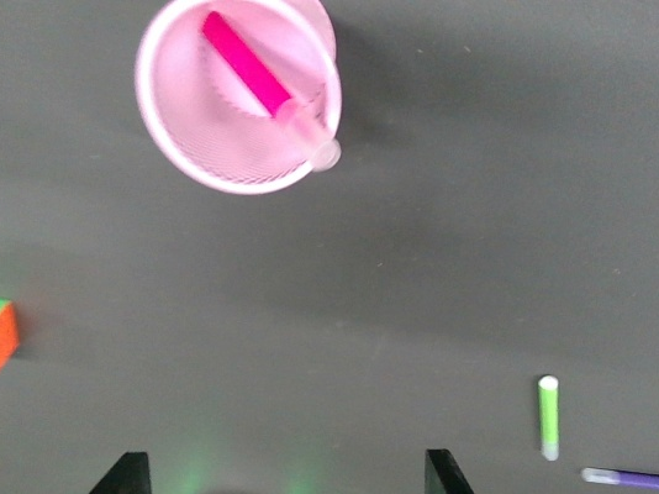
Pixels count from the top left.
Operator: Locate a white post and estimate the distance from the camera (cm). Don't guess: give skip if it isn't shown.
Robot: skip
